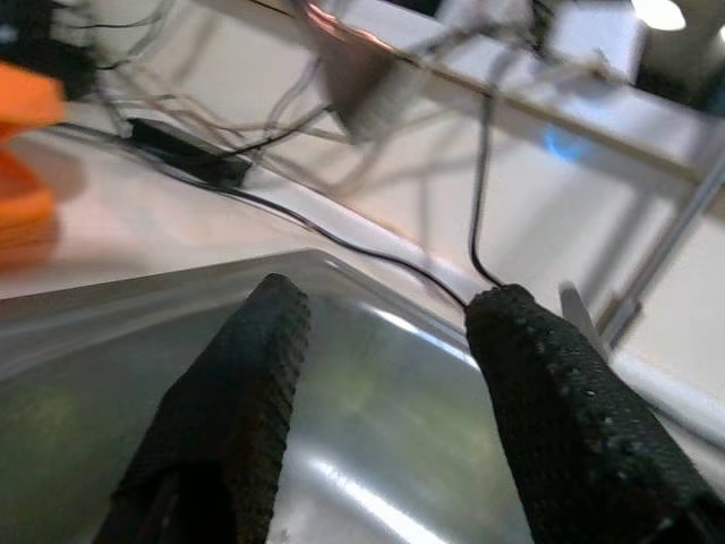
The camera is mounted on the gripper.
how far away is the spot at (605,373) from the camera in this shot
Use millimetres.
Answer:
About 67 millimetres.
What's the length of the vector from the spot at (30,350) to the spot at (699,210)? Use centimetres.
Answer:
About 42.5 centimetres.
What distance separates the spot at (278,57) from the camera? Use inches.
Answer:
About 20.7 inches.
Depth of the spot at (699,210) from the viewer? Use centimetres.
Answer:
About 33.4 centimetres.
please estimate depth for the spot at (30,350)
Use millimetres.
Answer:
About 180 millimetres.
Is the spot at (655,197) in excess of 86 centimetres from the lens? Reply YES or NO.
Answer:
NO.
